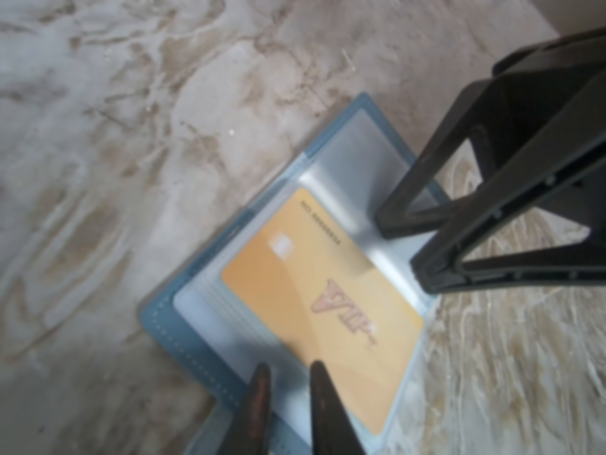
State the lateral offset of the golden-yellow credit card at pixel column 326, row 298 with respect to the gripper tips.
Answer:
right by 16 millimeters
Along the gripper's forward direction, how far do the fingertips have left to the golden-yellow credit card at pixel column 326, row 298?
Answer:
28 millimeters
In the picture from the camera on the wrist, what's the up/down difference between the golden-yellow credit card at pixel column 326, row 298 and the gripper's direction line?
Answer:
up by 11 millimeters
